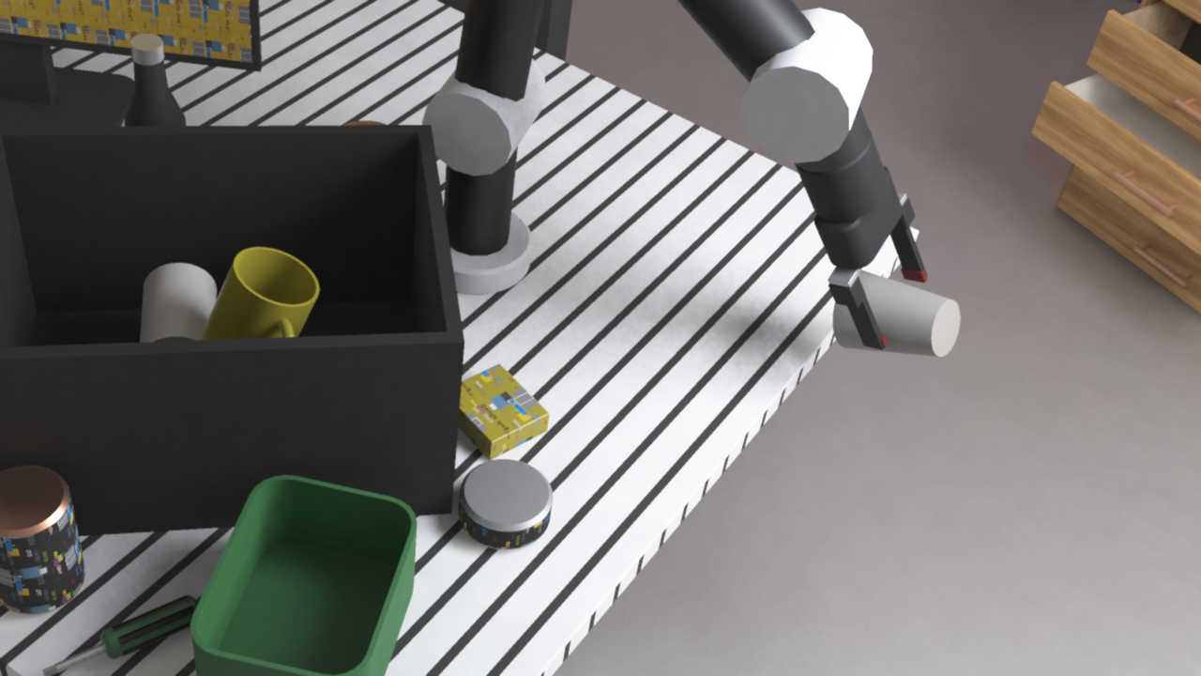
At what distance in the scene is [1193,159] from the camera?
258.1cm

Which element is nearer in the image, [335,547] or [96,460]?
[96,460]

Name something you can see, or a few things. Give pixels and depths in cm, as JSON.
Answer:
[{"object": "box", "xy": [499, 412], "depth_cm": 140.5}, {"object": "cup", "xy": [902, 318], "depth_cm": 143.3}]

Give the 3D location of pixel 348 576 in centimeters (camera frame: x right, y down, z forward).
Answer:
(-22.0, 20.8, 127.5)

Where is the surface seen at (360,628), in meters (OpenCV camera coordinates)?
(-0.203, 0.246, 1.238)

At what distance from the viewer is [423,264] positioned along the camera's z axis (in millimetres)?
1386

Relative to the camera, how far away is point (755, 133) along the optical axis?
4.110 ft

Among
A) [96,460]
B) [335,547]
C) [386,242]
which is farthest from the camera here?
[386,242]

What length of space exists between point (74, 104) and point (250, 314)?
23.56 inches

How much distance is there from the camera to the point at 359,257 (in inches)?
58.44

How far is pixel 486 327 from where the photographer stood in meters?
1.527

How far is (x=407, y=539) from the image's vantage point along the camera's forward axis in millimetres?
1206

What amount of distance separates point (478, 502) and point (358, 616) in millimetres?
147

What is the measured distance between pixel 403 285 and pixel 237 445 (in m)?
0.341

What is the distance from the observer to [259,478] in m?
1.263

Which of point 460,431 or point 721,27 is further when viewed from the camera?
point 460,431

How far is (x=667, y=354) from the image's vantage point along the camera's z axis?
153.0 centimetres

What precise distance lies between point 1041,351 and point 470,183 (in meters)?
1.394
